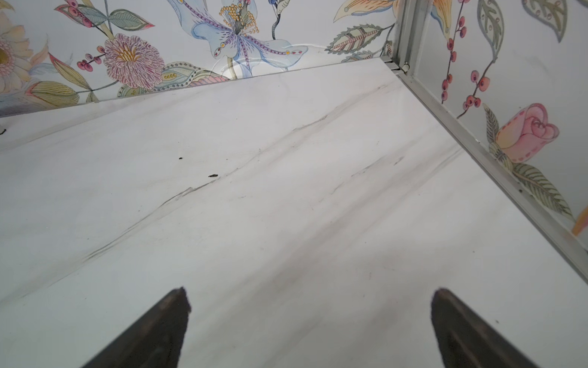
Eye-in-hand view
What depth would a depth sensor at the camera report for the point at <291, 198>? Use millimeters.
Depth: 239mm.
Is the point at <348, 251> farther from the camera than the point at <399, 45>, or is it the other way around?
Probably the point at <399, 45>.
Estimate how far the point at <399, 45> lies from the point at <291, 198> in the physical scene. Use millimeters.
Looks like 359mm.
